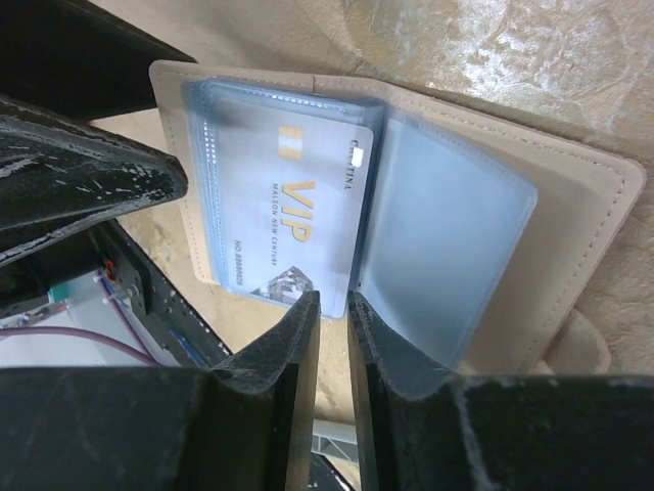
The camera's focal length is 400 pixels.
(1) Work out how far the point at (69, 59) is from the camera's viewpoint.
Solution: 13.3 cm
(2) Say which is nearer to the lens: the point at (31, 44) or the point at (192, 52).
Solution: The point at (31, 44)
(3) In terms of distance from the camera, by what margin does the point at (282, 34) exceed the point at (454, 233)?
Solution: 2.7 cm
(4) Distance of the card holder seen at (450, 215) from the lens?
Solution: 12.4 cm
(5) depth from camera for the point at (36, 228)
Solution: 11.2 cm
(6) i need the depth for the point at (419, 191)
Solution: 13.0 cm
